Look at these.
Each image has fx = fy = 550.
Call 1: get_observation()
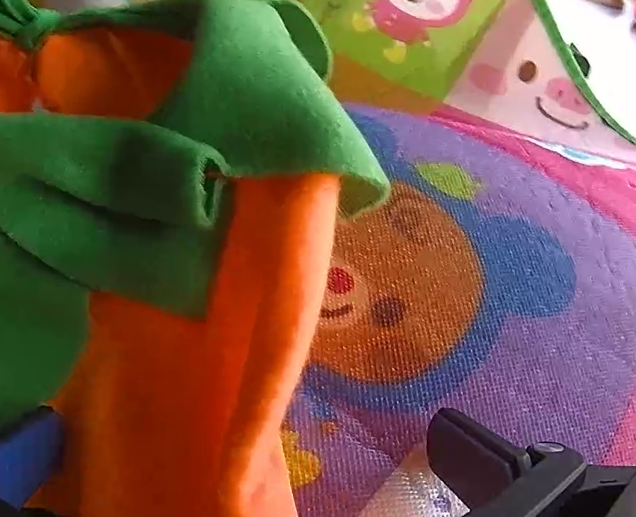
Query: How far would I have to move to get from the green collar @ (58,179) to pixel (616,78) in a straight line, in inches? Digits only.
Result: 71.7
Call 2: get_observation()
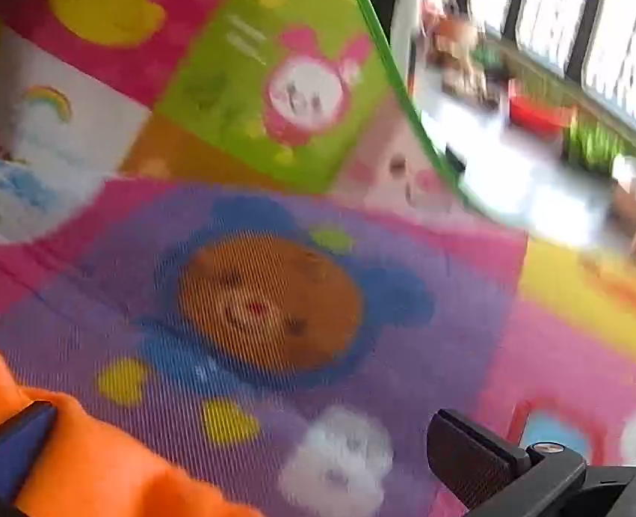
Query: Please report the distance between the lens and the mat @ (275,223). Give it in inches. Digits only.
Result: 11.8
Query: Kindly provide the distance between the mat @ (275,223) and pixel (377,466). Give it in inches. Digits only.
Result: 5.8
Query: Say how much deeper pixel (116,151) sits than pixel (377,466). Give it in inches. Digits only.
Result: 12.9
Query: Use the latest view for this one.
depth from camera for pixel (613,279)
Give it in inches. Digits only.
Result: 12.5
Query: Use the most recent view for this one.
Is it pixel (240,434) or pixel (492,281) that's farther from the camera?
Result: pixel (492,281)
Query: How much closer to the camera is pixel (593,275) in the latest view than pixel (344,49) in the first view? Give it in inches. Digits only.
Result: 5.2
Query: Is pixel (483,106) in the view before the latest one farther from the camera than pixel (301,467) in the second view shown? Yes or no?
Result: yes
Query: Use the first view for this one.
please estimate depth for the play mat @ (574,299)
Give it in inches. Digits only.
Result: 7.3
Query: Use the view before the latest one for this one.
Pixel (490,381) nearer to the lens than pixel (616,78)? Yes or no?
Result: yes
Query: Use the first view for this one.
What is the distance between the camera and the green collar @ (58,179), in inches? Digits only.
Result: 5.9
